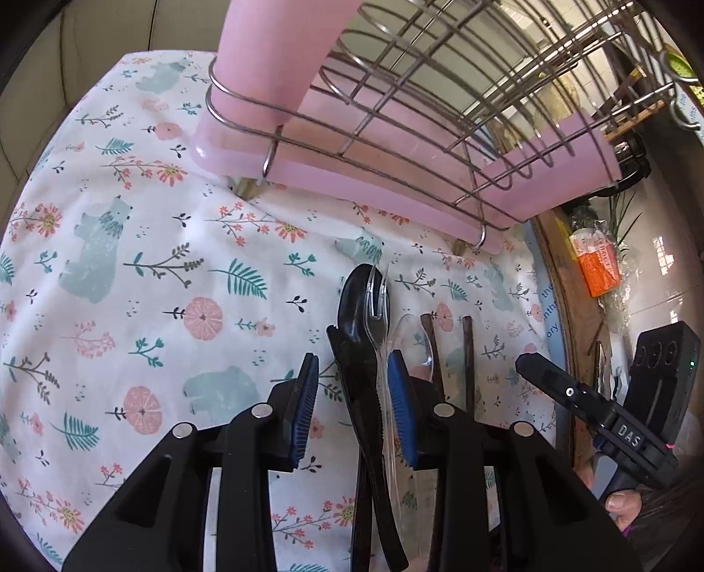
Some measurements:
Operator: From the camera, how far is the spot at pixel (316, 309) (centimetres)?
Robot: approx. 15.0 cm
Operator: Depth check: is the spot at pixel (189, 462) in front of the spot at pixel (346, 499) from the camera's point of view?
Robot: yep
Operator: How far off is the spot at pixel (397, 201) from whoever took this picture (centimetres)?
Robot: approx. 16.9 cm
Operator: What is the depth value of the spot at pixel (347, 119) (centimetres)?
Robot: approx. 16.2 cm
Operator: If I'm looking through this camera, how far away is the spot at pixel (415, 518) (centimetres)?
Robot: approx. 12.8 cm
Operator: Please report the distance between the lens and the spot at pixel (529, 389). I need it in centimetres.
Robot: approx. 22.8 cm
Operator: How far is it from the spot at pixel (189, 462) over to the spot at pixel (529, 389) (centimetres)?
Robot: approx. 29.6 cm
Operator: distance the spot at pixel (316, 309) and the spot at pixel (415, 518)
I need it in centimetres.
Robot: approx. 15.4 cm
